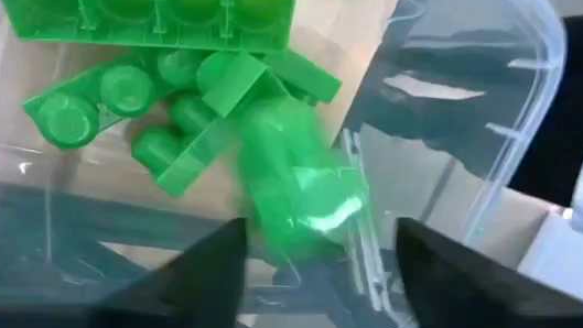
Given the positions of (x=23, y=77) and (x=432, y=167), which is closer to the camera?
(x=23, y=77)

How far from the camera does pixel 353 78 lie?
1.007 feet

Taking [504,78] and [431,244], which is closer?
[431,244]

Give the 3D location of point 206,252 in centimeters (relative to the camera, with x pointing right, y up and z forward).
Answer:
(-1.9, -2.0, 7.9)

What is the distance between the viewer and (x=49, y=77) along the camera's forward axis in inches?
7.86

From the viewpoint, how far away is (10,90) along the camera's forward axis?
0.633 feet

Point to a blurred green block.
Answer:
(295, 187)

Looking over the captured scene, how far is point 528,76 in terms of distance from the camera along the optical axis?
18.0 centimetres

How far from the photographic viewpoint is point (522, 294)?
61mm

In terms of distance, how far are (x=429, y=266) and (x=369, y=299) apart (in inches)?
6.31

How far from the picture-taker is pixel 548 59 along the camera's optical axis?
171 millimetres

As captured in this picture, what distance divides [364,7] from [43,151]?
0.249 meters

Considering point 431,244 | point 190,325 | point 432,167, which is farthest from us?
point 432,167

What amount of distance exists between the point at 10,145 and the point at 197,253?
7.39 inches

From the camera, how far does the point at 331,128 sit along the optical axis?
0.312 metres

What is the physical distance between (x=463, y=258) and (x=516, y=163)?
0.140 m

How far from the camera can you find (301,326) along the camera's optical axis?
19.0 centimetres

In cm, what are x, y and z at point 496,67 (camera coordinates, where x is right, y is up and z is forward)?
(11.7, 5.5, 20.3)
